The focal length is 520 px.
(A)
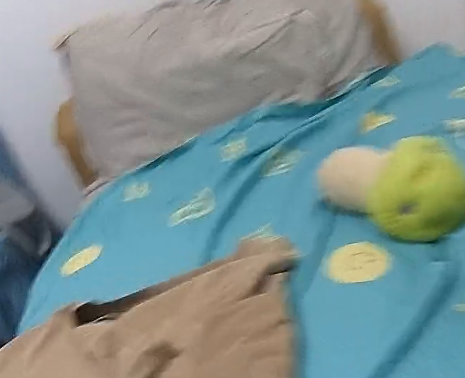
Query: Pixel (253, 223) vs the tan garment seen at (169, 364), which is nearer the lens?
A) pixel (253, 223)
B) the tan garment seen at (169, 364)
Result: B
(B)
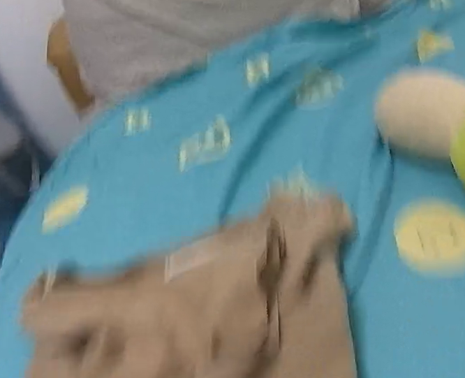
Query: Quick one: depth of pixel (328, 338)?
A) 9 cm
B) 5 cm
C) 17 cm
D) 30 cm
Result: D
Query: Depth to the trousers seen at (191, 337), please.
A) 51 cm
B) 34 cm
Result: B
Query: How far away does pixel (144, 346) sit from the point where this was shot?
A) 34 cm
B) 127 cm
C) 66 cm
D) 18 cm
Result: A
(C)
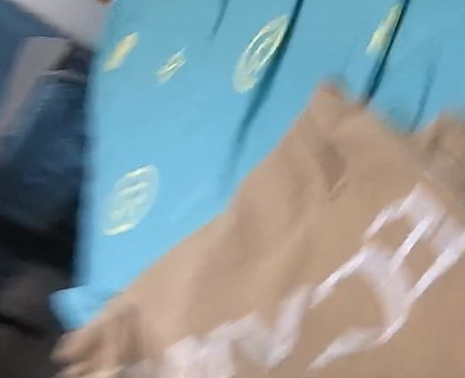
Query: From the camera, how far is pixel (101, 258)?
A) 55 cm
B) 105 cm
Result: A
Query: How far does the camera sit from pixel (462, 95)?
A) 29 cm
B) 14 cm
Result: A
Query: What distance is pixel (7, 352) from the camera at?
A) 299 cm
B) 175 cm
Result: B
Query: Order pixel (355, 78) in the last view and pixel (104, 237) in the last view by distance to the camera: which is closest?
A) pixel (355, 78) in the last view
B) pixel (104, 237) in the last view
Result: A
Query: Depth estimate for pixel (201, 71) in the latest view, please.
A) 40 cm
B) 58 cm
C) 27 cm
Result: B
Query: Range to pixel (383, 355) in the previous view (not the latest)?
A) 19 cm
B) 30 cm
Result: B
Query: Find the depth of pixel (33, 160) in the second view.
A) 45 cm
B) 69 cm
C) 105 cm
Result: C
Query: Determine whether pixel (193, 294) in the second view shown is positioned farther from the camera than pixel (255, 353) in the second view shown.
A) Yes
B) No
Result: A
